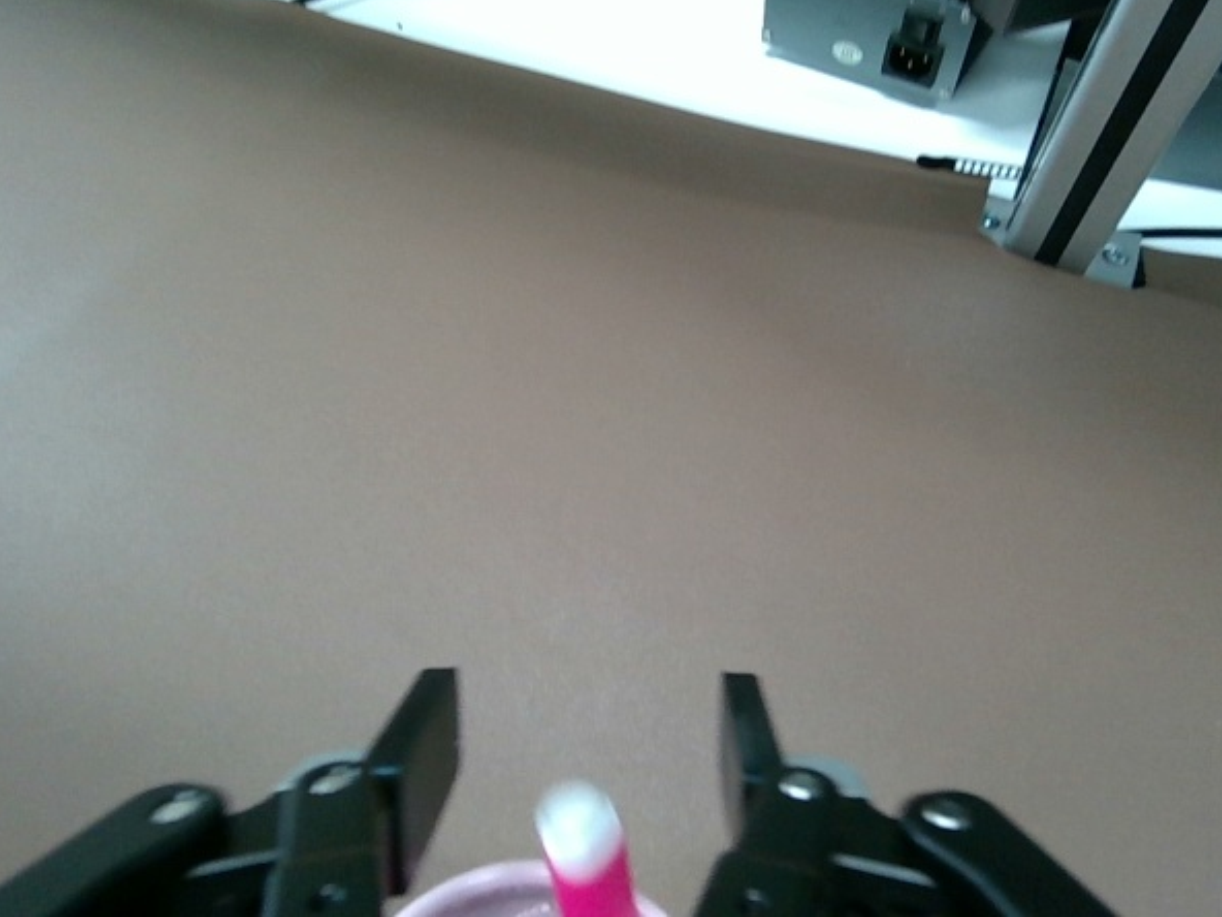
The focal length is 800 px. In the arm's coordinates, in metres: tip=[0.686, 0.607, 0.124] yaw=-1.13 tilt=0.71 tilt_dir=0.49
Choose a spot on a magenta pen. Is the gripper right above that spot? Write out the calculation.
Magenta pen: at (583, 854)
Spot straight below the gripper: (633, 810)
Gap right in the image ~ -0.005 m
Gap up in the image ~ -0.022 m
Image right, in the arm's axes = (cos(yaw), sin(yaw)) = (cos(-1.13), sin(-1.13)) = (0.427, -0.904)
Image up, in the arm's axes = (-sin(yaw), cos(yaw)) = (0.904, 0.427)
Move = gap right * image right + gap up * image up = -0.005 * (0.427, -0.904) + (-0.022) * (0.904, 0.427) = (-0.022, -0.005) m
Goal = tip + move = (0.686, 0.607) + (-0.022, -0.005) = (0.664, 0.602) m
Length of the move = sqrt((-0.022)**2 + (-0.005)**2) = 0.023 m
Lined up (within 0.02 m)? 0.023 >= 0.02, so no
